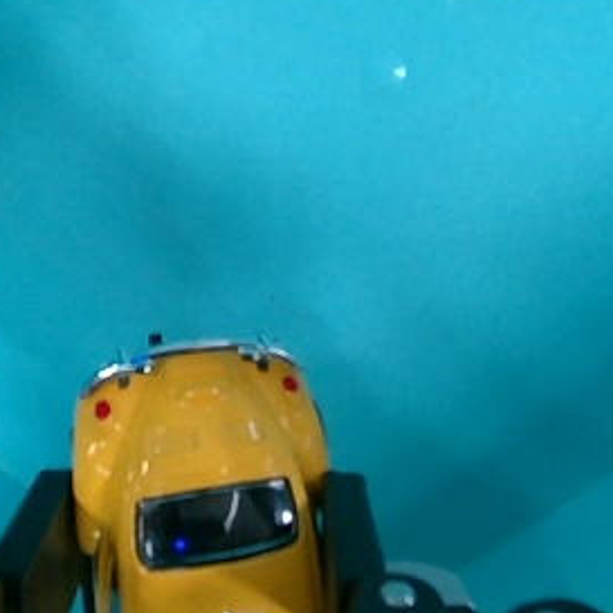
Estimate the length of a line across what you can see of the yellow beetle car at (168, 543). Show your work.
True span ~ 3.9 cm
Edge pixels: (82, 546), (318, 538)
Apparent span = sqrt((318 - 82)**2 + (546 - 538)**2) = 236 px
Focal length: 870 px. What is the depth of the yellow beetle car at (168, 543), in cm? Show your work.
Distance = focal length * true span / apparent span = 870 * 3.9 / 236 = 14.4 cm
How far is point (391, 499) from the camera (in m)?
0.22
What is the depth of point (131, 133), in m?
0.19
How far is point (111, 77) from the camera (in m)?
0.18
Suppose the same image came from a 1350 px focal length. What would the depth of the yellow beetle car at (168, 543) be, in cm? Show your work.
Distance = focal length * true span / apparent span = 1350 * 3.9 / 236 = 22.3 cm
